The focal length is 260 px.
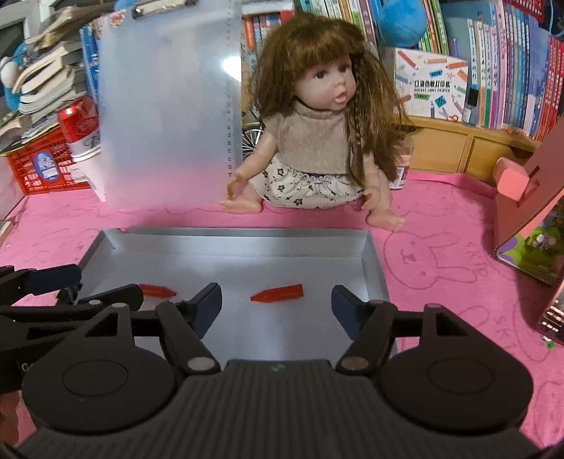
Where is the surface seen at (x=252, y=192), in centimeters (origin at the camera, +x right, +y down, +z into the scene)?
(-3.2, -4.0, 32.0)

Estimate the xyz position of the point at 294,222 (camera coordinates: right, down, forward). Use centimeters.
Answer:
(1.7, -0.3, 30.1)

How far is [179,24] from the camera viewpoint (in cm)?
26.3

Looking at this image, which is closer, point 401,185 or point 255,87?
point 255,87

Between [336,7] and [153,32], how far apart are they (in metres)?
0.27

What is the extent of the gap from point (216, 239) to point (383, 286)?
162 millimetres

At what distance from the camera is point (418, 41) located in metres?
0.27

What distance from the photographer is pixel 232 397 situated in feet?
0.15

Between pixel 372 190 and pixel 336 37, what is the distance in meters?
0.16

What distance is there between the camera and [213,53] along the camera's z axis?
28.2 centimetres

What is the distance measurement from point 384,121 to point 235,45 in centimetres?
20.9

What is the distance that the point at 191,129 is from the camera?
0.32m

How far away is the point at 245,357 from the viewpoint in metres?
0.18

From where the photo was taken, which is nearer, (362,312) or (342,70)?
(362,312)

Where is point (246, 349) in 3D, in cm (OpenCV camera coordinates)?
(-2.6, 9.8, 19.0)

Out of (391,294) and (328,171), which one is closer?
(391,294)

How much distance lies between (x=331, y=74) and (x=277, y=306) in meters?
0.22

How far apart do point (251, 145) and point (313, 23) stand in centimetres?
17.5

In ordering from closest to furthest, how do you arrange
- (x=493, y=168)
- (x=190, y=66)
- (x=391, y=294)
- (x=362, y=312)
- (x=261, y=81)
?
(x=362, y=312), (x=391, y=294), (x=261, y=81), (x=190, y=66), (x=493, y=168)

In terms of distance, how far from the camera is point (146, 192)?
0.34 m

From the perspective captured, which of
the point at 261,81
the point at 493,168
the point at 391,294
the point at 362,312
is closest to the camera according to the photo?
the point at 362,312

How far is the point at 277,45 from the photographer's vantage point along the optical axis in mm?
213

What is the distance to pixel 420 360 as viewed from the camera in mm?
53
